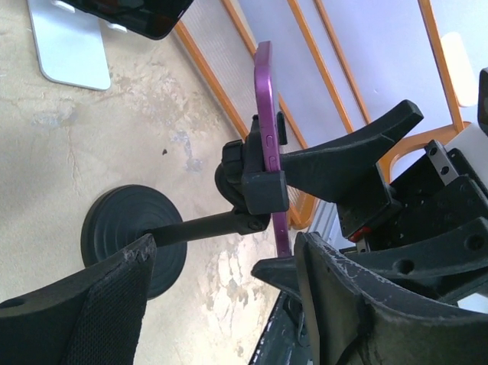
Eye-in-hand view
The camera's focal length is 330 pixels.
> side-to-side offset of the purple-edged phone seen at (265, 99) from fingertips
right by 15 mm
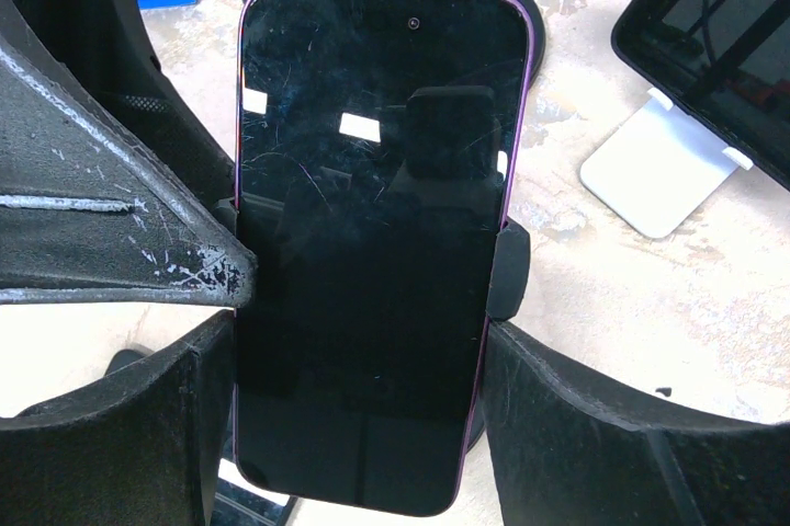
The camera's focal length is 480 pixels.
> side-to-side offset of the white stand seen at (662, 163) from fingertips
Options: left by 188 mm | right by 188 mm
right by 188 mm
